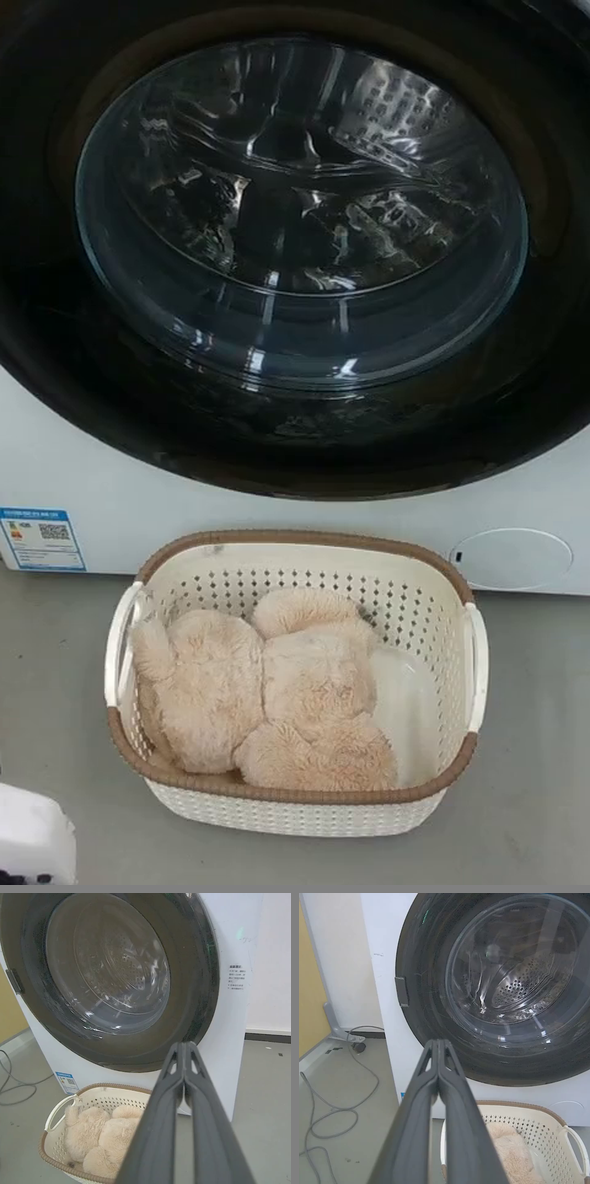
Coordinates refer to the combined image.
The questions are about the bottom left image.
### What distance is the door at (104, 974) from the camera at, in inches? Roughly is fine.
20 inches

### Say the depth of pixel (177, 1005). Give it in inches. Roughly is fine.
16 inches

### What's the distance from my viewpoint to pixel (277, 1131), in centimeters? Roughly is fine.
55 centimeters

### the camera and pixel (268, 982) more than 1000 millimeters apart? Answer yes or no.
no

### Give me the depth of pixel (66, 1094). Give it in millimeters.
847 millimeters

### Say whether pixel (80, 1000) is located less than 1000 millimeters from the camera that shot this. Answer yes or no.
yes

